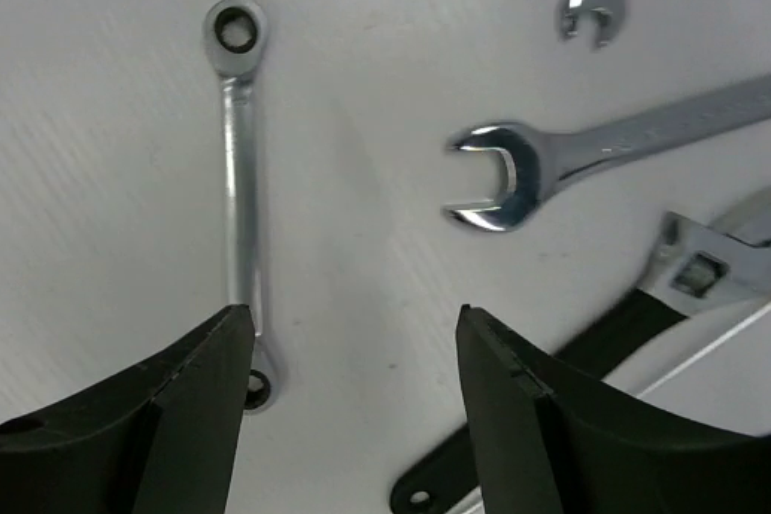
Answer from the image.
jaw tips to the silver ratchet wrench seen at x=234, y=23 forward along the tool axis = 83 millimetres
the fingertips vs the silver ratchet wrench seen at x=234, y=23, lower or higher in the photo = lower
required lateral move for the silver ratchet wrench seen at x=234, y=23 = left
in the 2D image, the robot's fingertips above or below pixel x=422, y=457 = above
